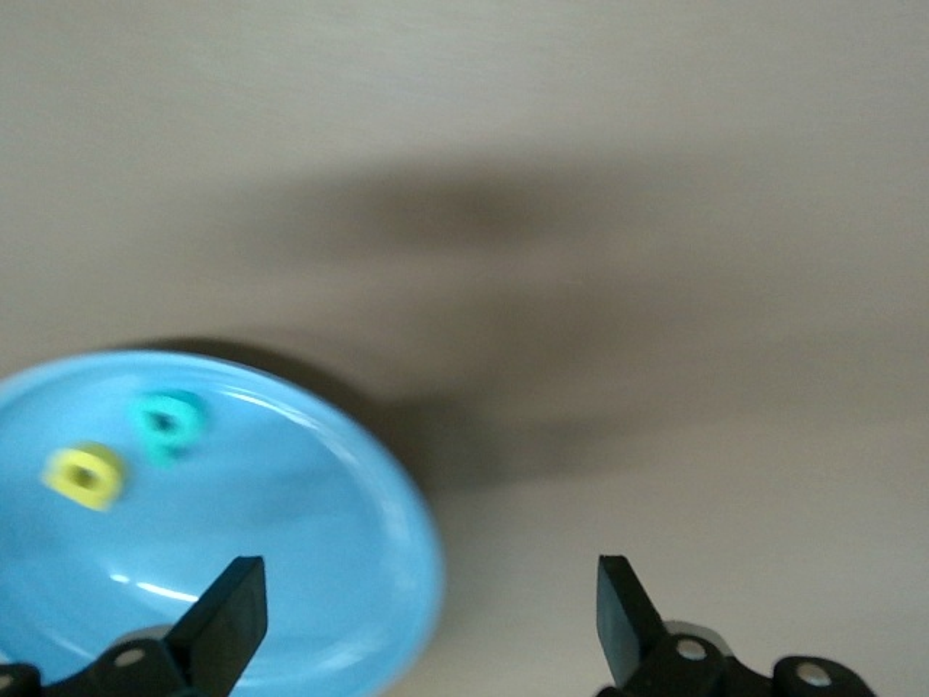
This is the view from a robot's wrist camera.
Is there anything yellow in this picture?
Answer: Yes, there is.
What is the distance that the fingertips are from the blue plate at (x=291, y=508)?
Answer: 10.1 cm
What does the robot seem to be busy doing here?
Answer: Possibly moving small letter-like pieces
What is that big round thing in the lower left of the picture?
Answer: It is a shiny blue plate or shallow dish.
